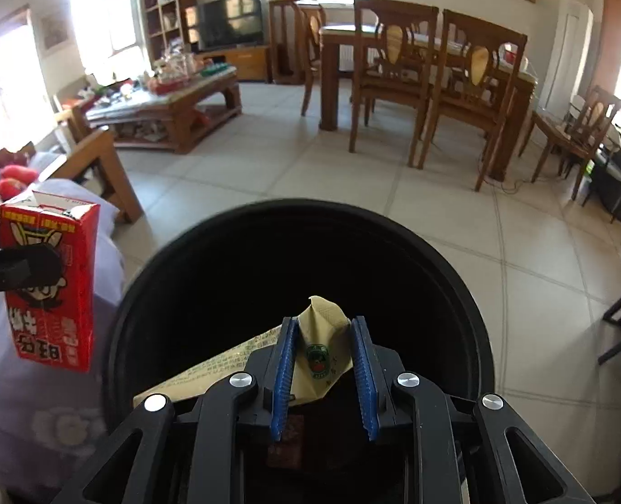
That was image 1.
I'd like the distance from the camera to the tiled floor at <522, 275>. 103.6 centimeters.
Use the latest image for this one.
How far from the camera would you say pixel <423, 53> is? 113.3 centimeters.
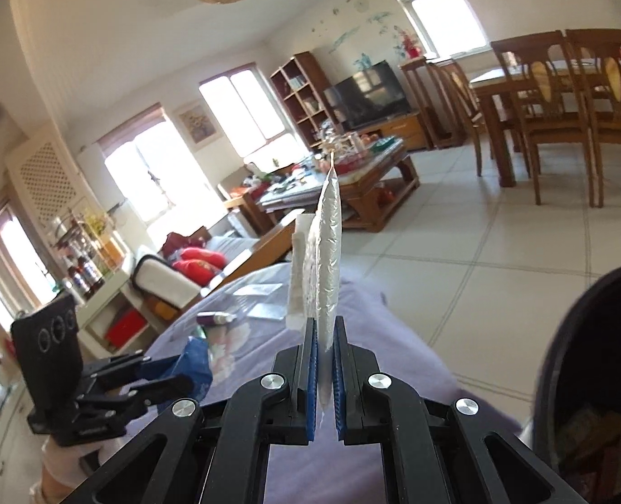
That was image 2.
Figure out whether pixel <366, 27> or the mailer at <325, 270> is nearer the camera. The mailer at <325, 270>.
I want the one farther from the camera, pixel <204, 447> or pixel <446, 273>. Pixel <446, 273>.
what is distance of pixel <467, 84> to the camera 167.8 centimeters.
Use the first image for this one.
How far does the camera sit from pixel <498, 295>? 97.6 centimeters.
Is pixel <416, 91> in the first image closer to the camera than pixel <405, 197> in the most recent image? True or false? True.
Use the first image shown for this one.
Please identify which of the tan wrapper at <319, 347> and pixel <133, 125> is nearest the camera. The tan wrapper at <319, 347>.
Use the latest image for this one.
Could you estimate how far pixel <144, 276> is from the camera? 105.3 centimeters.
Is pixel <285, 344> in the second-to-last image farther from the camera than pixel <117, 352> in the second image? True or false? False.
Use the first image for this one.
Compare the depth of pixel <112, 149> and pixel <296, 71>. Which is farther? Pixel <296, 71>.
